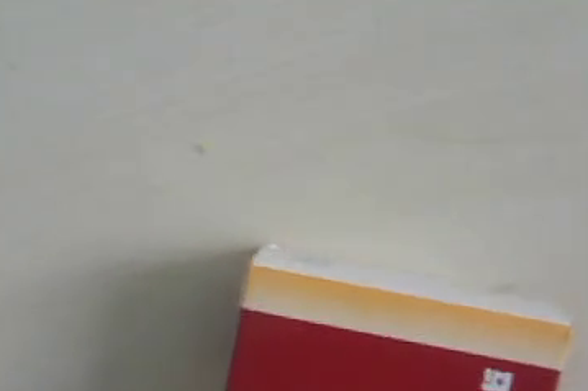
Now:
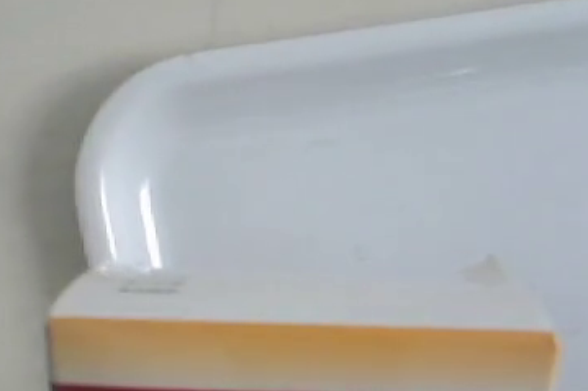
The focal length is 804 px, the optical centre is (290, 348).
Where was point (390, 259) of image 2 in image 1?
out of view
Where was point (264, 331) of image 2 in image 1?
moved
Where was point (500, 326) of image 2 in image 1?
moved
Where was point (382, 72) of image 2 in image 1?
out of view
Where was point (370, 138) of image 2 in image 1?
out of view
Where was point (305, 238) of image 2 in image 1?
out of view
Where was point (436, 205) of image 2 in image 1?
out of view
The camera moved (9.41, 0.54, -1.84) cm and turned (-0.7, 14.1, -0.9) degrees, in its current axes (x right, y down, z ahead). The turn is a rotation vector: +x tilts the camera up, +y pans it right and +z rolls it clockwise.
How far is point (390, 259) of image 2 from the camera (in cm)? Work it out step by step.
Match in image 1: out of view, so can't triangulate
Estimated depth ≈ 21.3 cm
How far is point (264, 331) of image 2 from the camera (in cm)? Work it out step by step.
Match in image 1: it moved, so can't triangulate
Estimated depth ≈ 9.2 cm
